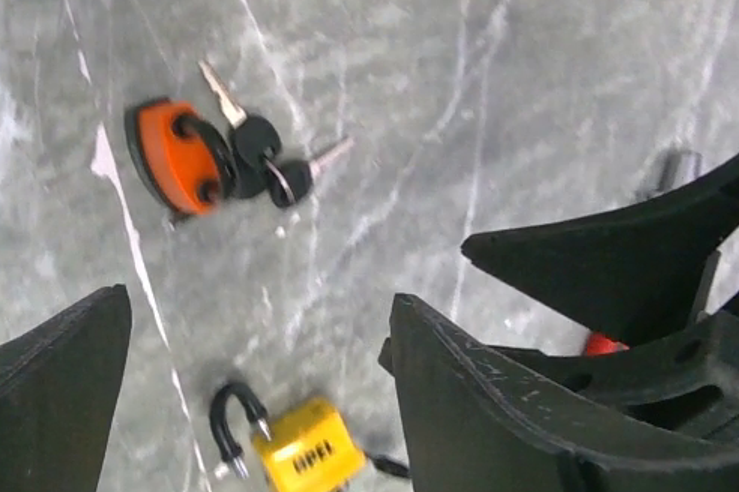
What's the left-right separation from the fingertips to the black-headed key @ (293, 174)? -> right by 0.9 cm
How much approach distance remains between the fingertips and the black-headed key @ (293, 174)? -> 13.2 cm
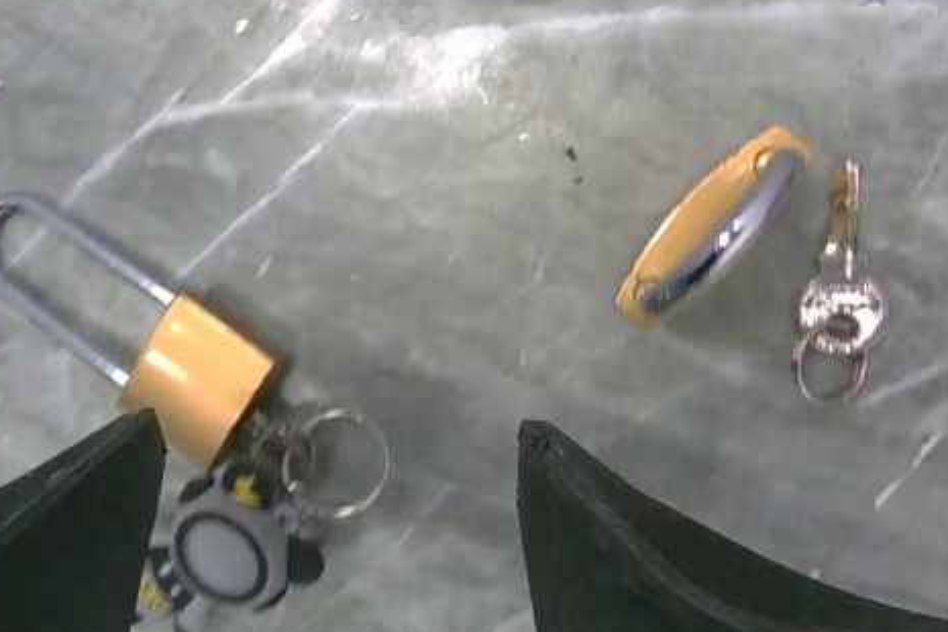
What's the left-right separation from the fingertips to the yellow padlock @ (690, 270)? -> right by 4.8 cm
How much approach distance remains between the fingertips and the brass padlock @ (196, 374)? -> 2.9 cm
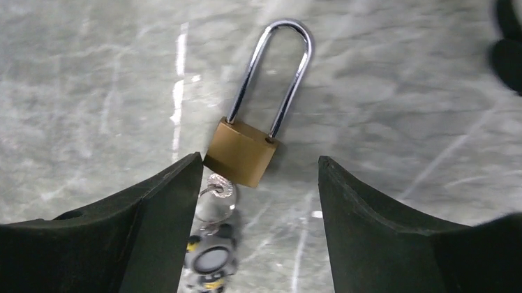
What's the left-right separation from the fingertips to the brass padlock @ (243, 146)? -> left by 0.7 cm
